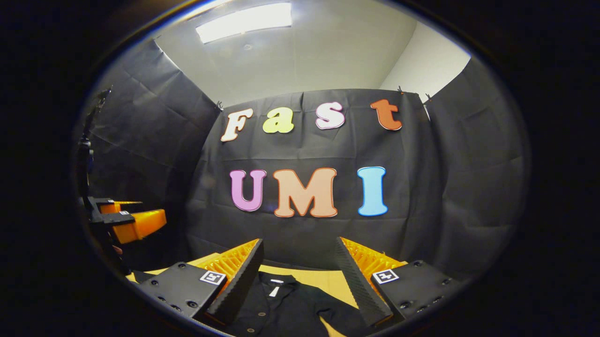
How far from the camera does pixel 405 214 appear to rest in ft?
2.12

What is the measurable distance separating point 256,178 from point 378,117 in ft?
2.76

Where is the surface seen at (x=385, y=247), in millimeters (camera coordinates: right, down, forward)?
(466, 387, 649)

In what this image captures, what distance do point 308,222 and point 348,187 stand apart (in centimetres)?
28.7

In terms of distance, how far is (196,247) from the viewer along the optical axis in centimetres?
79.5

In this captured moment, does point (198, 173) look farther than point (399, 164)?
Yes

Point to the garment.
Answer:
(285,306)

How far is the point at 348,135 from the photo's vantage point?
2.589 feet

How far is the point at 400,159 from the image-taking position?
0.70 m

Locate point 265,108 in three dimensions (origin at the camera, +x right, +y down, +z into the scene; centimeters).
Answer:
(-22.3, -59.0, 95.2)

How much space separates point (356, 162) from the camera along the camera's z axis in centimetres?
76.0

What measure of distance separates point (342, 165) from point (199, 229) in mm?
982

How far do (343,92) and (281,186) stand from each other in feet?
2.67

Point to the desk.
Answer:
[323,278]

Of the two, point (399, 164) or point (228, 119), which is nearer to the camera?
point (399, 164)

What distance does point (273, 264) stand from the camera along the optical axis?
79.0 centimetres

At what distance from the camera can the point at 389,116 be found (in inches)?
28.97

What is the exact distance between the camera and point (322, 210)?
2.518 ft
